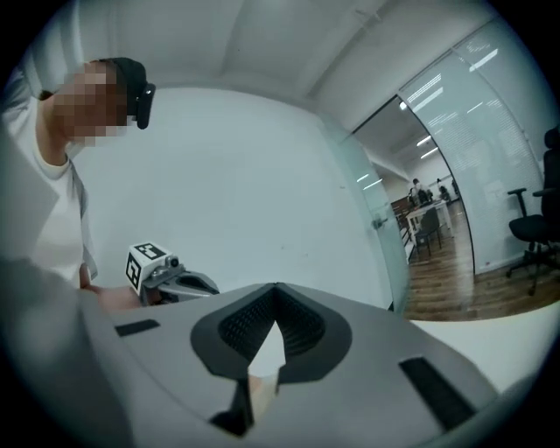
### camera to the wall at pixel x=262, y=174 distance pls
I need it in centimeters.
76.3

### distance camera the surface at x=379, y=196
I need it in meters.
1.340

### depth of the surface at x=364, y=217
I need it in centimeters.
115.2

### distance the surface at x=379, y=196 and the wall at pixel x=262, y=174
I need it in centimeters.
141.6

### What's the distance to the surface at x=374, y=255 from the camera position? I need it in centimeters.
106.0

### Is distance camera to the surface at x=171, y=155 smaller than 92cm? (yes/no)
Yes

